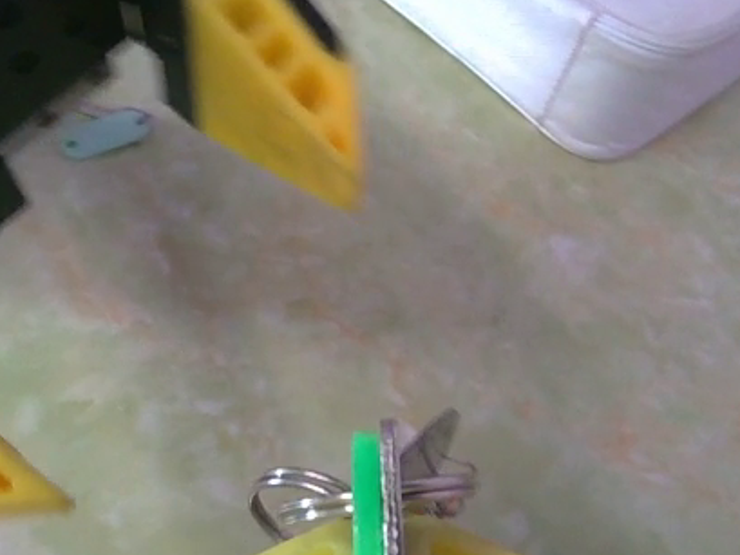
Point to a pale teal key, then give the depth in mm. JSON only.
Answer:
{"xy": [109, 131], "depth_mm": 394}

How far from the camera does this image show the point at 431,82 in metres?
0.460

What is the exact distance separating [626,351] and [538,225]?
88mm

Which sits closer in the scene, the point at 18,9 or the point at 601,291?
the point at 18,9

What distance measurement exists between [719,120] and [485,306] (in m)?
0.246

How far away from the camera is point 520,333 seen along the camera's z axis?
0.367m

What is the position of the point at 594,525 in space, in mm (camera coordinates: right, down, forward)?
(102, 113, 318)

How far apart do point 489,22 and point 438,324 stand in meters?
0.198

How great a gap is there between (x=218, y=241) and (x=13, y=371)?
0.115m

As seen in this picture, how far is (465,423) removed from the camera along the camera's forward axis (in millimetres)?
336

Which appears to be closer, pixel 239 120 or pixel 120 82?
pixel 239 120

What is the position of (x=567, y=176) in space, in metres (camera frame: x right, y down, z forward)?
(0.121, -0.062, 0.434)

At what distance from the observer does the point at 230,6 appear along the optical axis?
6.68 inches

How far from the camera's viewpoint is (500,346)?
0.361m

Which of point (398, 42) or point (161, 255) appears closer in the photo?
point (161, 255)

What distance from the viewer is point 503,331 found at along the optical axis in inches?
14.43

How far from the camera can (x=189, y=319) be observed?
34.3 centimetres

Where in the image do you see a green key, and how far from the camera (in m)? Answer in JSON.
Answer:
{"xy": [366, 505], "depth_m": 0.052}

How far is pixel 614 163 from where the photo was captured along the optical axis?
44.6 centimetres
